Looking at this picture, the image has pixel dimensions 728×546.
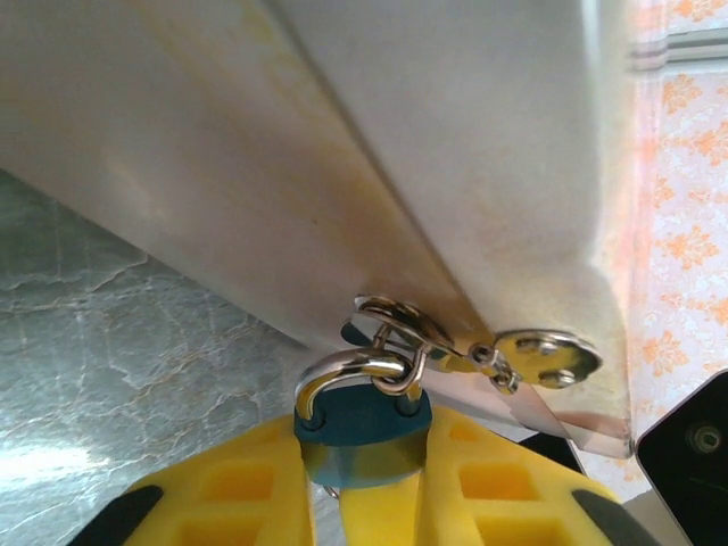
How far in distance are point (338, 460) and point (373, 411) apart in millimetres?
10

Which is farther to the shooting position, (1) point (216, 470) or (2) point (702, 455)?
(2) point (702, 455)

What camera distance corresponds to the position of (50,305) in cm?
10.6

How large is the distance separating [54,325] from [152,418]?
0.042m

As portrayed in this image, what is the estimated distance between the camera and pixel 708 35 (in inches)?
22.98

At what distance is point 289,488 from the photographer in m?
0.065

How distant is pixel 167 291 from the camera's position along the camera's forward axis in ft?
0.424

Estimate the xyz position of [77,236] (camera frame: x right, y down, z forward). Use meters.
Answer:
(-0.068, -0.009, 0.108)

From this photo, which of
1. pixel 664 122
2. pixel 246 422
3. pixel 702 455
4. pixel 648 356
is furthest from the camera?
pixel 664 122

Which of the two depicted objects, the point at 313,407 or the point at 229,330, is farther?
the point at 229,330

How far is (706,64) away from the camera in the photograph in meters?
0.597

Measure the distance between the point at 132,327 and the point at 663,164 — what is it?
710 millimetres

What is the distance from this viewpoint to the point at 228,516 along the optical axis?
0.192 ft

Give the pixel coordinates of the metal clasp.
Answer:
[455, 347]

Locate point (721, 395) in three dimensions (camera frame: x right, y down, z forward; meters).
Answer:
(0.103, 0.034, 0.125)

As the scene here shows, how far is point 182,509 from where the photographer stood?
0.059 meters

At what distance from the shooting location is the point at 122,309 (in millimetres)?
120

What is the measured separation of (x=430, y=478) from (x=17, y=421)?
0.331 feet
